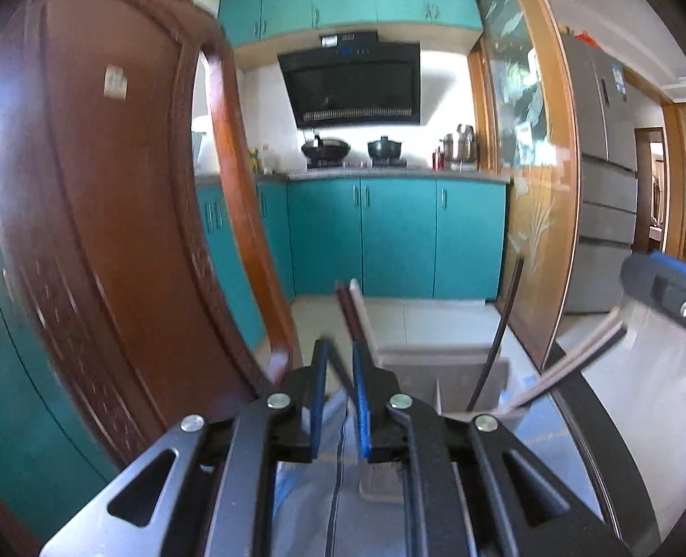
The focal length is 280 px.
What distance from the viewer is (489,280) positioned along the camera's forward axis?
1509 millimetres

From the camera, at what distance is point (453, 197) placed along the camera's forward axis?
4.550ft

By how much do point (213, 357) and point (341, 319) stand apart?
1293 millimetres

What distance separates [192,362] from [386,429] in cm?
17.6

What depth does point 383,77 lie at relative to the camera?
1.423 meters

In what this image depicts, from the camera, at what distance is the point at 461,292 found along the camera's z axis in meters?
1.563

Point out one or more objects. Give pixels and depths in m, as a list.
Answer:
- chair (101,241): 0.117 m

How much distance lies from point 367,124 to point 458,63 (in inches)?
36.27

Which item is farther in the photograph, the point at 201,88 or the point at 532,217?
the point at 201,88

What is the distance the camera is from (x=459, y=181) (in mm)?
1350

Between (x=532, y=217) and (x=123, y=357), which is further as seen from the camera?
(x=532, y=217)

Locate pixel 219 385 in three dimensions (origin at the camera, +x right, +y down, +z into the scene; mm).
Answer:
(-109, 94, 214)

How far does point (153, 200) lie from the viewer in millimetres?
166

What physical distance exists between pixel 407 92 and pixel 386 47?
35.3cm

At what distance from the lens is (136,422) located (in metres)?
0.115

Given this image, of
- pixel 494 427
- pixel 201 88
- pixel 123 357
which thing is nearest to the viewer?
pixel 494 427

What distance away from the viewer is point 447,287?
156.7cm

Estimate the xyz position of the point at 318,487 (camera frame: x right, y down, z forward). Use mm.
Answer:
(-26, 233, 244)
